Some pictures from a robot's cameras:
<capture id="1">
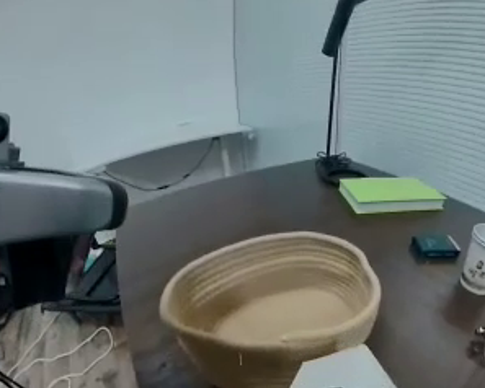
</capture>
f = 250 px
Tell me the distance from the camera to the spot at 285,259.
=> About 29.0 cm
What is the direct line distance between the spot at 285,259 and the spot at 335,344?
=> About 14.2 cm
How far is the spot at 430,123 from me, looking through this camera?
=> About 66.1 cm
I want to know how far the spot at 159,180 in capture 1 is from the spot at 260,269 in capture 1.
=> About 170.2 cm
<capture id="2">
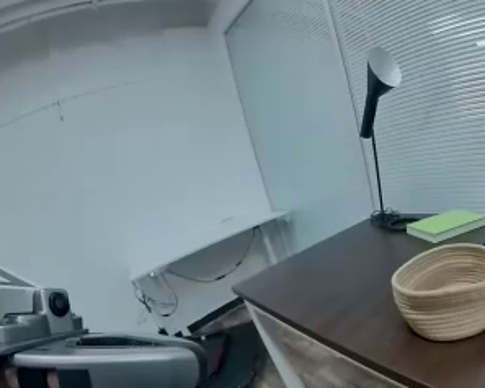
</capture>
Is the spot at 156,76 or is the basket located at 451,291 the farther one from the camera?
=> The spot at 156,76
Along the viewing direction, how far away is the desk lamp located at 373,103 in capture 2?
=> About 82.2 cm
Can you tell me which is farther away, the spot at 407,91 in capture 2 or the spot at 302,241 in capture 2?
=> The spot at 302,241 in capture 2
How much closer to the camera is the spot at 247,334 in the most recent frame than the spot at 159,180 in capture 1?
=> 38.5 cm
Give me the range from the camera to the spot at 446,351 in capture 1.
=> About 16.7 cm
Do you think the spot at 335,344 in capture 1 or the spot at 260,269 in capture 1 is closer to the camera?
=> The spot at 335,344 in capture 1
